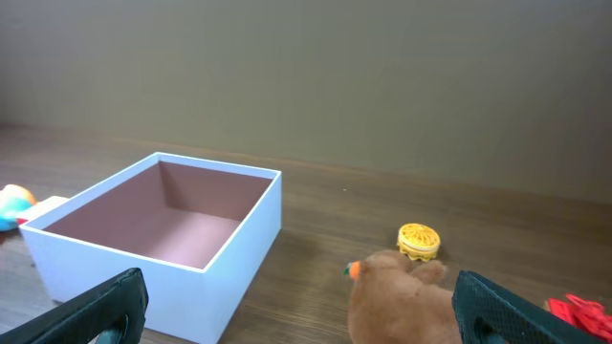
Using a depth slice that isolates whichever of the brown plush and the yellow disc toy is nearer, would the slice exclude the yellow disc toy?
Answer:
yes
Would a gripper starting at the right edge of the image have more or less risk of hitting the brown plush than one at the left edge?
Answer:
more
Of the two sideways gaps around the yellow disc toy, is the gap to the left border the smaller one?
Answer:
no
